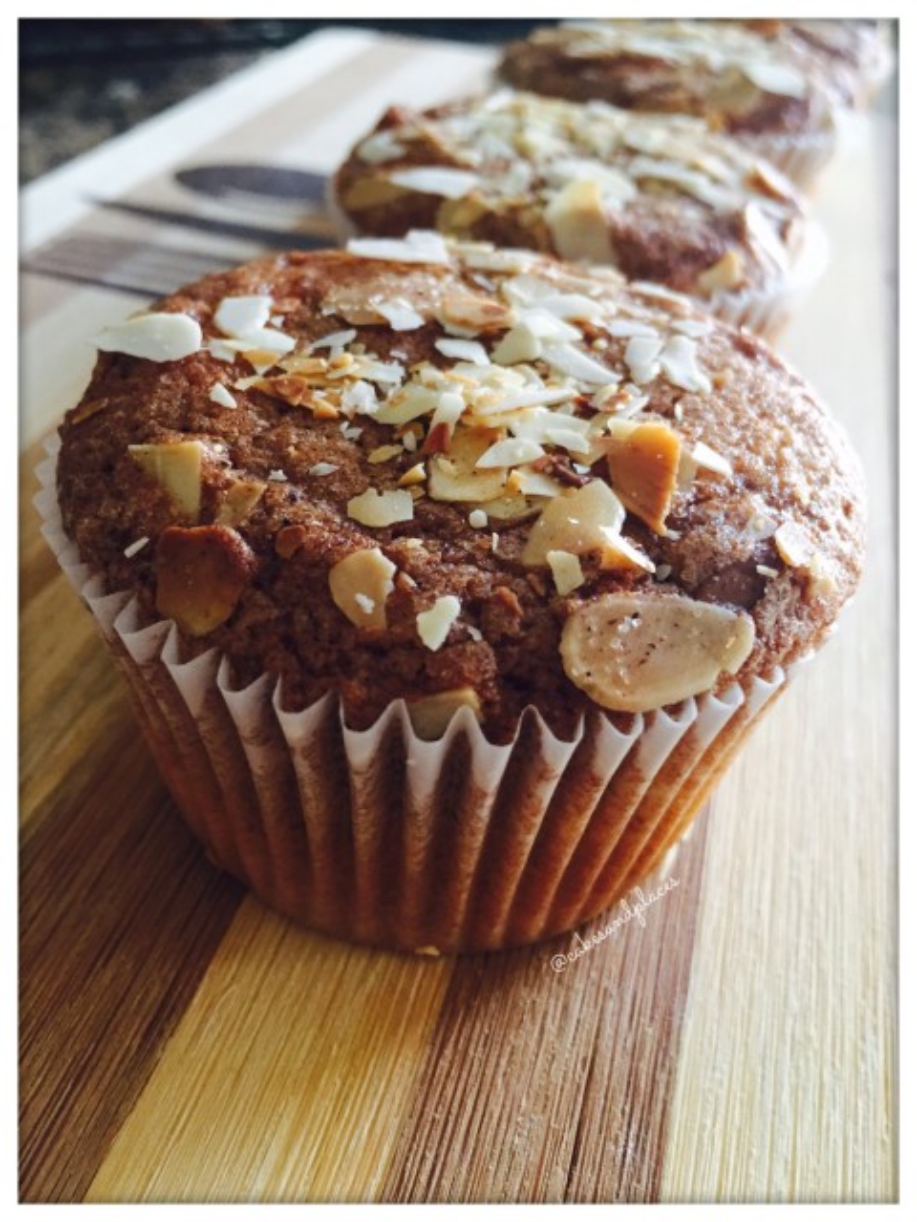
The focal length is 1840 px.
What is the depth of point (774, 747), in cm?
21.7
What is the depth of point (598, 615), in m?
0.163
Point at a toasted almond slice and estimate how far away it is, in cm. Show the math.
Position in the image: (652, 648)
Endpoints: (562, 655), (753, 640)
Size in the image = sqrt((753 - 562)**2 + (655 - 640)**2) = 192 px
Physical size ~ 1.7 cm
Distance from the camera = focal length * physical size / size in the image = 1840 * 1.7 / 192 = 16.3 cm
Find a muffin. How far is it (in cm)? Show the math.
Position in the image: (447, 571)
Endpoints: (46, 531), (843, 600)
Size in the image = sqrt((843 - 46)**2 + (600 - 531)**2) = 800 px
Physical size ~ 7.5 cm
Distance from the camera = focal length * physical size / size in the image = 1840 * 7.5 / 800 = 17.2 cm
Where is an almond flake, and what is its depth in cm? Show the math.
Position in the image: (153, 337)
Endpoints: (94, 340), (201, 335)
Size in the image = sqrt((201 - 94)**2 + (340 - 335)**2) = 107 px
Physical size ~ 1.1 cm
Distance from the camera = focal length * physical size / size in the image = 1840 * 1.1 / 107 = 18.9 cm
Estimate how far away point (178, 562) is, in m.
0.164
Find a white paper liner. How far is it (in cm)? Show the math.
Position in the image: (409, 795)
Endpoints: (146, 732), (667, 846)
Size in the image = sqrt((667 - 146)**2 + (846 - 732)**2) = 533 px
Physical size ~ 5.1 cm
Distance from the camera = focal length * physical size / size in the image = 1840 * 5.1 / 533 = 17.6 cm
